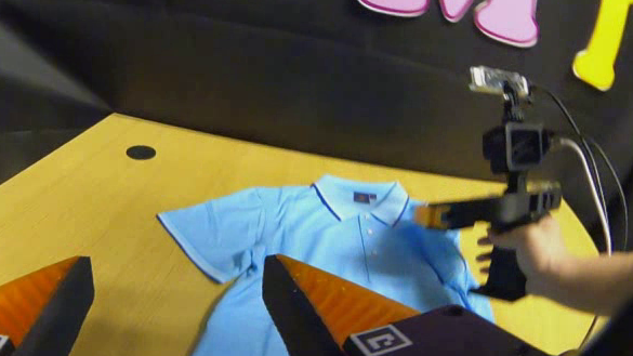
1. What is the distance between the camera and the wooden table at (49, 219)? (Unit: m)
0.338 m
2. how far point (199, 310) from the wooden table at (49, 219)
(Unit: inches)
9.0 in
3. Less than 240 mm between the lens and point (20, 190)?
no
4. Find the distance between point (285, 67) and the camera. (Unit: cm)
52.6 cm
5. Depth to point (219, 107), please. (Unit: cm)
59.5 cm
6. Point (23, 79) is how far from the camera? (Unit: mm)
462 mm
